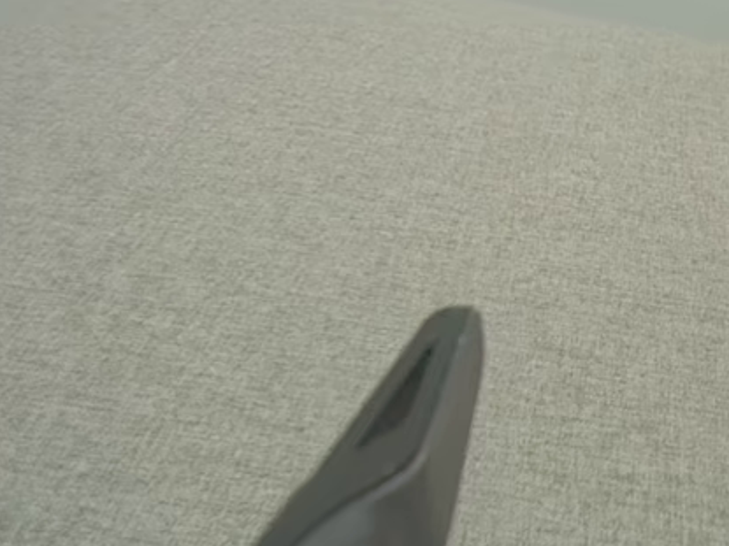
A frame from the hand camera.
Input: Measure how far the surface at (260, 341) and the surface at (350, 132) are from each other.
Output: 10.6 cm
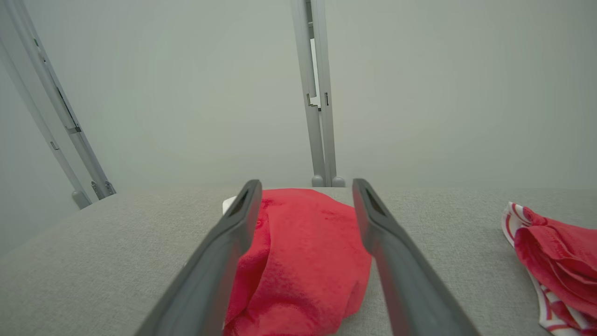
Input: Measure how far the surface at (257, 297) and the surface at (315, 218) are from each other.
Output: 8.3 cm
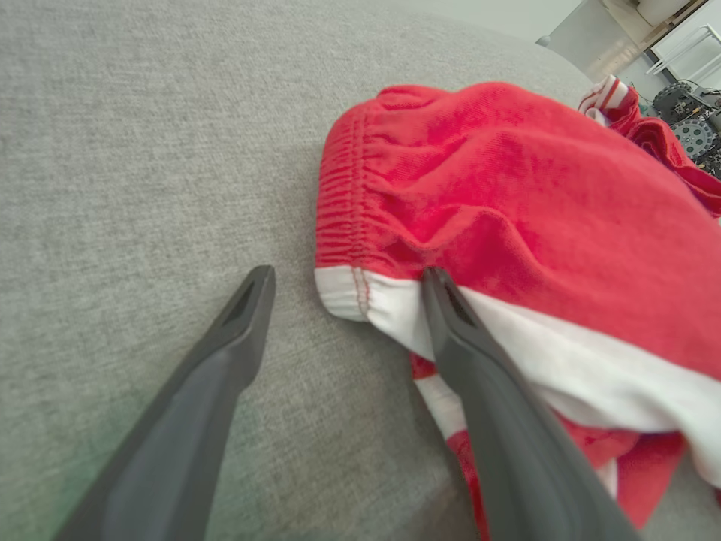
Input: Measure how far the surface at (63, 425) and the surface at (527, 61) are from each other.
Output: 42.1 cm
